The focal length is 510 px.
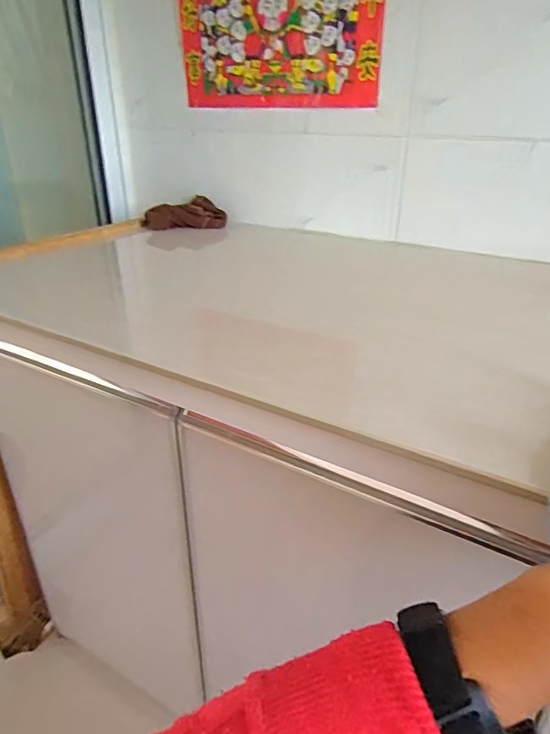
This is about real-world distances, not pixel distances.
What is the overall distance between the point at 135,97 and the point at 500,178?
0.739m

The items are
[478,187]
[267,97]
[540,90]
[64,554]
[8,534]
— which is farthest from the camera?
[64,554]

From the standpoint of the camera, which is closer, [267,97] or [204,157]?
[267,97]

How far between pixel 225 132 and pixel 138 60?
25.4cm

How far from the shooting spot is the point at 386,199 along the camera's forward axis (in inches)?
32.51

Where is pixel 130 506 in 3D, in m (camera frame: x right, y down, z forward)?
(-0.349, 0.336, 1.216)

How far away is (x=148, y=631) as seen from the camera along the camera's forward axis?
1137 millimetres

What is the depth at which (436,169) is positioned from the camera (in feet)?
2.555

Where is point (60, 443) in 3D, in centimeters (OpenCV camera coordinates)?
(-49.5, 17.7, 116.7)

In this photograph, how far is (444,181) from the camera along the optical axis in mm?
781

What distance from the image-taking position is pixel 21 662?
1033mm

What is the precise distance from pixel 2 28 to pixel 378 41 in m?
0.913

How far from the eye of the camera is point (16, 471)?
1100mm

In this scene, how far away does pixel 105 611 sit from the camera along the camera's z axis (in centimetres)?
112.5

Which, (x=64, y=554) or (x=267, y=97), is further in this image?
(x=64, y=554)

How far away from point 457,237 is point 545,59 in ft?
0.824

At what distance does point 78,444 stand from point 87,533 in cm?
20.8

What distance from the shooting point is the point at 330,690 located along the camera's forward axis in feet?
0.764

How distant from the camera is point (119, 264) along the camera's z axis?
1.154m

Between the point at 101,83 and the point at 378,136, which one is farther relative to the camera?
the point at 101,83

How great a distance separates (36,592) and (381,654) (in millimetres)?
1042

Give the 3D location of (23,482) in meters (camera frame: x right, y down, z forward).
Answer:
(-0.556, 0.255, 1.117)

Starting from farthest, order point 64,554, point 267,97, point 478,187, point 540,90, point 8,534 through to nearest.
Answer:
1. point 64,554
2. point 8,534
3. point 267,97
4. point 478,187
5. point 540,90
